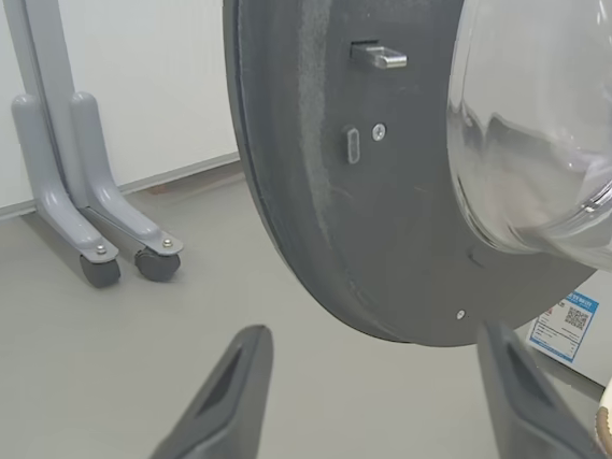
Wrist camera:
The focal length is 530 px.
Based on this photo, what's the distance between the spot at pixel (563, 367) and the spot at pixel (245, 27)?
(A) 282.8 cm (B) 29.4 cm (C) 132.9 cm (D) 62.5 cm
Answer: (D) 62.5 cm
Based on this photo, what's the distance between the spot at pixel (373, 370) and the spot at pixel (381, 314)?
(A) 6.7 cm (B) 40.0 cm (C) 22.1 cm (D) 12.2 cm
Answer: (B) 40.0 cm
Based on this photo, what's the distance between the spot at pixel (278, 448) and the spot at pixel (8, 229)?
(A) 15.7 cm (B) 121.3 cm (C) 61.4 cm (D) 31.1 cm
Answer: (C) 61.4 cm
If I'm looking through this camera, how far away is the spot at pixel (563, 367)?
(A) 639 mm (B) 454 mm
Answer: (A) 639 mm
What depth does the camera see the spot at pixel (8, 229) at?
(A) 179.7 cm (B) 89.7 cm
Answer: (B) 89.7 cm
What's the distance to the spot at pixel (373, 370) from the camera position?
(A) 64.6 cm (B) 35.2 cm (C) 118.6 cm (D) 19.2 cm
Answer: (A) 64.6 cm
